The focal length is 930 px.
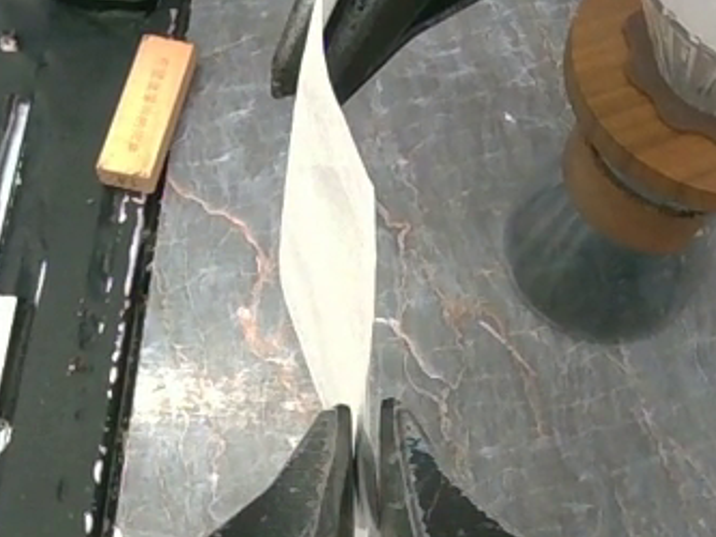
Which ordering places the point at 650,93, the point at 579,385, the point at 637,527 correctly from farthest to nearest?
the point at 579,385 > the point at 637,527 > the point at 650,93

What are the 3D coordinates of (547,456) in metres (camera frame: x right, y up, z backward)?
(0.080, -0.080, -0.387)

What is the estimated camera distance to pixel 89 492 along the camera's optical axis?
37.2 centimetres

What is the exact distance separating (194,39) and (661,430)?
288 mm

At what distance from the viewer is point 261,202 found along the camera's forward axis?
43.0 cm

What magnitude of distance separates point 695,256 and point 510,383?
110 mm

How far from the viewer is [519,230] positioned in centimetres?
43.0

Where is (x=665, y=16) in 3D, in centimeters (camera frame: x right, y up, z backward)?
(8.0, 6.6, -24.4)

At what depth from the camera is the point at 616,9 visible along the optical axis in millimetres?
304

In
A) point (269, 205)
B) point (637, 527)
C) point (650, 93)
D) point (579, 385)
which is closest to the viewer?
point (650, 93)

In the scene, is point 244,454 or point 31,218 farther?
point 31,218

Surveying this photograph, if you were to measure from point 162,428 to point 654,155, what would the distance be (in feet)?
0.733

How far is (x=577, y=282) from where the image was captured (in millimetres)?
420

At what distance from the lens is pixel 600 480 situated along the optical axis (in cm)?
38.4

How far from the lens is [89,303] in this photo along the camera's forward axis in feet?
1.330

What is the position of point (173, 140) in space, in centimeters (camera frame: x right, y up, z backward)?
(-8.6, 5.9, -44.2)

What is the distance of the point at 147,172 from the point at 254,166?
5.0 centimetres

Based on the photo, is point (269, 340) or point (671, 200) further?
point (269, 340)

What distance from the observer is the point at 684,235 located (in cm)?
33.3

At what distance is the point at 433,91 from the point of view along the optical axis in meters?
0.460

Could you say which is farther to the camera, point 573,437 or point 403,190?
point 403,190

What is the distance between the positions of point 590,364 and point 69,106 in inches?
10.54

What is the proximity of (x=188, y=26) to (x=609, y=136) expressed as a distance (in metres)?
0.259
